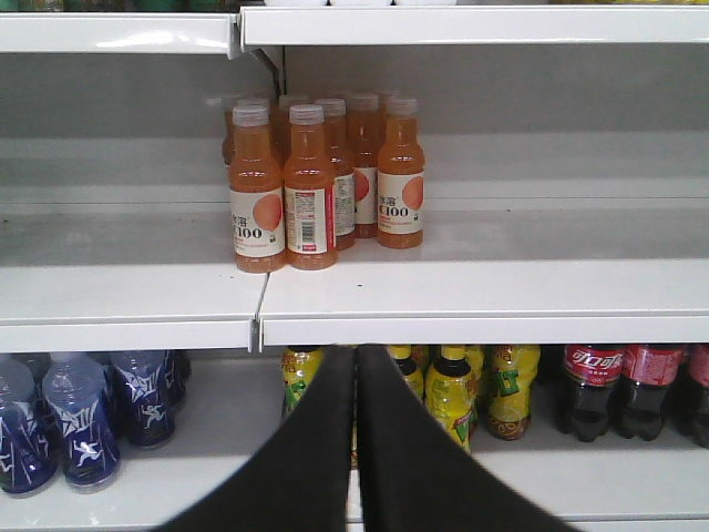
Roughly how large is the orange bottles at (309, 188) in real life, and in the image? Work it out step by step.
Actual span ≈ 19.7 cm
Edges: (307, 104), (312, 269)
Span in pixels = √((312 - 307)² + (269 - 104)²) = 165 px
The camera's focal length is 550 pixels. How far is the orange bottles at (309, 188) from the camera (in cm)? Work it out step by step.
Depth = focal length · actual span / span in pixels = 550 · 19.7 / 165 = 65.7 cm
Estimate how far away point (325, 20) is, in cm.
45.8
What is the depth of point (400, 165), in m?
0.707
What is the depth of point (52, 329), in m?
0.570
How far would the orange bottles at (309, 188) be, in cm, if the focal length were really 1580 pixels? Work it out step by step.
Depth = focal length · actual span / span in pixels = 1580 · 19.7 / 165 = 188.6 cm
